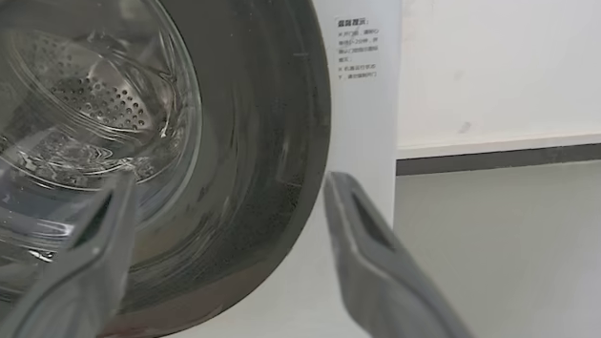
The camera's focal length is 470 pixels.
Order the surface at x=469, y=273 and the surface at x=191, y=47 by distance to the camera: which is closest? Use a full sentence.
Between the surface at x=469, y=273 and the surface at x=191, y=47, the one more in the foreground is the surface at x=191, y=47.
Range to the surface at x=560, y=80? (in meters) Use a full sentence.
The camera sees the surface at x=560, y=80 at a depth of 0.974 m.
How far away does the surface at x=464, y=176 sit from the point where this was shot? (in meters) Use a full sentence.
Seen from the camera, the surface at x=464, y=176 lies at a depth of 1.106 m.
